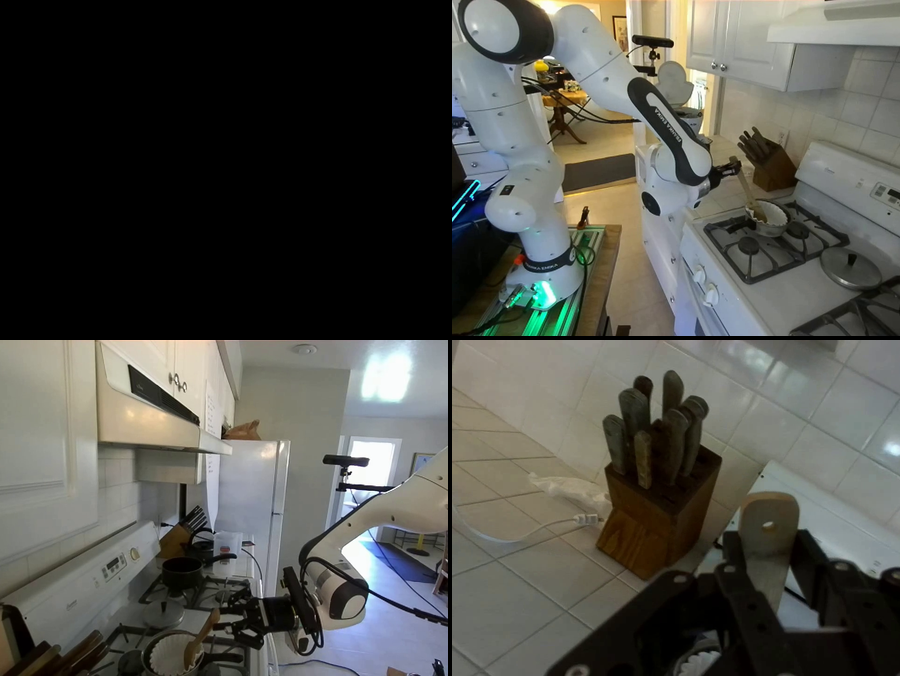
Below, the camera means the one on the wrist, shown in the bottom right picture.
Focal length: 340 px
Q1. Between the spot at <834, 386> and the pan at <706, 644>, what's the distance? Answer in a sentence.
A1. From the spot at <834, 386> to the pan at <706, 644> it is 49.7 cm.

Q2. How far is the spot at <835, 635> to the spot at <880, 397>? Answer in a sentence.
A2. distance from the spot at <835, 635> to the spot at <880, 397> is roughly 60.4 cm

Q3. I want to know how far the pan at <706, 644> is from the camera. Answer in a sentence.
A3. The pan at <706, 644> is at a depth of 32.2 cm.

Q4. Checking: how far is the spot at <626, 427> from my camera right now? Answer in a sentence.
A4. The estimated depth of the spot at <626, 427> from the camera is 37.1 cm.

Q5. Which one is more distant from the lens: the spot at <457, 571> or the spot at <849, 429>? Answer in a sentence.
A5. When the spot at <457, 571> and the spot at <849, 429> are compared by camera distance, the farther is the spot at <849, 429>.

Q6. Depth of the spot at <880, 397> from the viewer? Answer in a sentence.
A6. The distance from the camera to the spot at <880, 397> is 55.9 cm.

